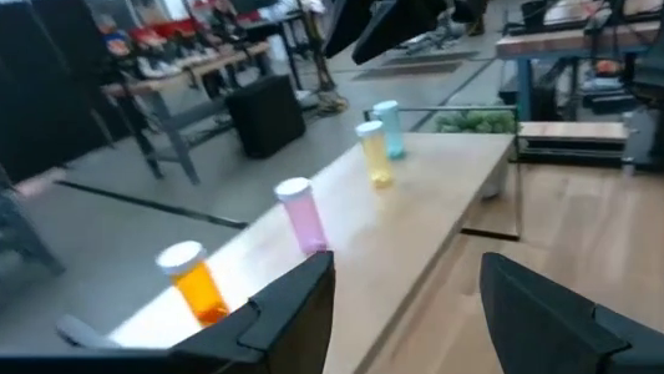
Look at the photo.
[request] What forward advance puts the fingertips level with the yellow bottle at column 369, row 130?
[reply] 293 mm
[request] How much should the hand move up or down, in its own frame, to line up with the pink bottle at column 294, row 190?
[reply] down 40 mm
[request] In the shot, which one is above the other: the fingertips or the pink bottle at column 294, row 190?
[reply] the pink bottle at column 294, row 190
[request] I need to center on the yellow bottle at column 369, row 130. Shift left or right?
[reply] left
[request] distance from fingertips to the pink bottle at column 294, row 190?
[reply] 210 mm
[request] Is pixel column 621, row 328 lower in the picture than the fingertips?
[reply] yes
